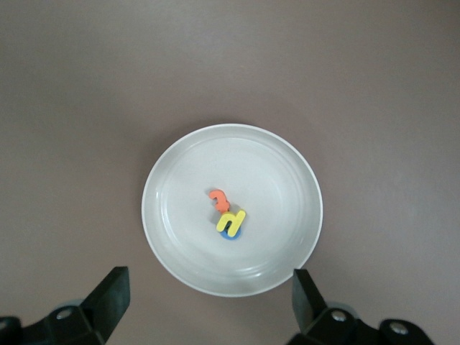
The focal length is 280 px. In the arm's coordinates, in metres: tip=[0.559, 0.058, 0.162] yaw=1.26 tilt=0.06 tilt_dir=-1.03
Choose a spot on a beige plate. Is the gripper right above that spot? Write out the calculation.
Beige plate: pixel (173, 245)
Spot straight below the gripper: (226, 204)
Error right in the image ≈ -0.062 m
Error up in the image ≈ -0.051 m
Image right, in the arm's axes = (cos(yaw), sin(yaw)) = (cos(1.26), sin(1.26)) = (0.306, 0.952)
Image up, in the arm's axes = (-sin(yaw), cos(yaw)) = (-0.952, 0.306)
Move = error right · image right + error up · image up = -0.062 · (0.306, 0.952) + (-0.051) · (-0.952, 0.306) = (0.030, -0.075) m
Goal = tip + move = (0.559, 0.058) + (0.030, -0.075) = (0.589, -0.017) m
Length of the move = √(0.030² + (-0.075)²) = 0.081 m
Lined up (within 0.02 m)? 0.081 ≥ 0.02, so no
